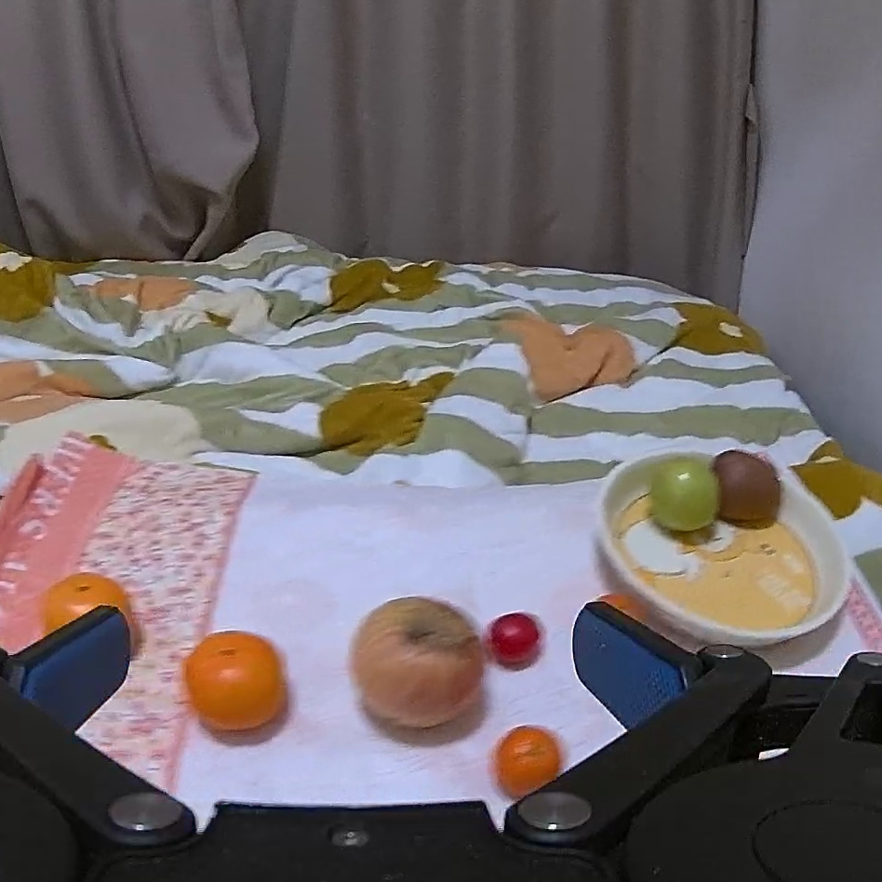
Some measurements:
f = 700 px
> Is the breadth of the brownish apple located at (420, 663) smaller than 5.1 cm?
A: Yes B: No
B
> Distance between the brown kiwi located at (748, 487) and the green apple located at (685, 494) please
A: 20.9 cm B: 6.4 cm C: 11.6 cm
B
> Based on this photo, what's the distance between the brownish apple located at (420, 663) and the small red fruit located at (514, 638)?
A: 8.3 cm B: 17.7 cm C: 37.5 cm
A
